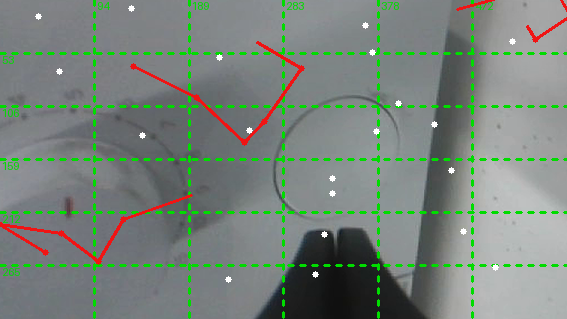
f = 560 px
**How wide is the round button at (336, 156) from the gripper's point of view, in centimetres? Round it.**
approximately 3 centimetres

